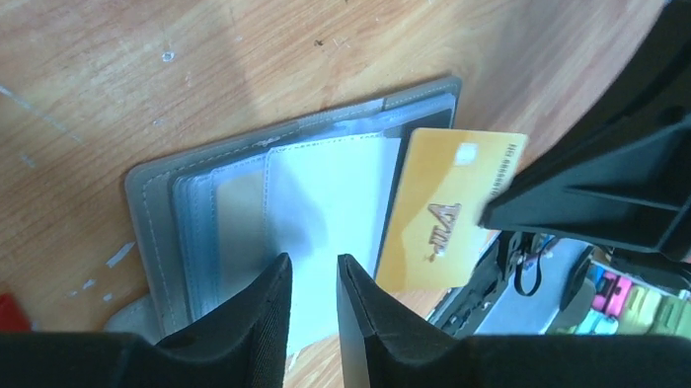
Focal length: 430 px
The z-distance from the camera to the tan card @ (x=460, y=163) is 179 millimetres.
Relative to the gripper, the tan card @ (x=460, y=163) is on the right.
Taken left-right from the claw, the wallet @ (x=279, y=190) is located 10 millimetres to the left.
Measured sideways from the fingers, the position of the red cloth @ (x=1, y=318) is 70 millimetres to the left.
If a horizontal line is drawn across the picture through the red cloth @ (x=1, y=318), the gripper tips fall above it.
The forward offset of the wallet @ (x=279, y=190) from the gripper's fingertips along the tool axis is 10 millimetres.
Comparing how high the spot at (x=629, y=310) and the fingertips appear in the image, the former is lower.
